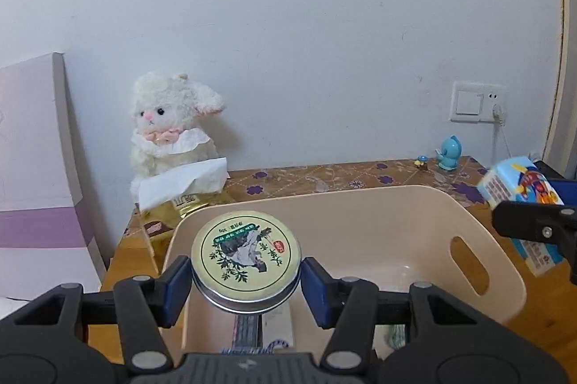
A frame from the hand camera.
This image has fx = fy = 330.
Is the round tin's width bigger than 30 millimetres?
Answer:
yep
The beige bin vs the round tin, which is nearer the lens?
Answer:
the round tin
Which is nearer in depth, the tissue box at column 516, row 180 or the white plush lamb?
Answer:
the tissue box
What's the 3D distance the tissue box at column 516, row 180 to the white plush lamb at column 169, row 138 in millimetres?
Answer:
464 millimetres
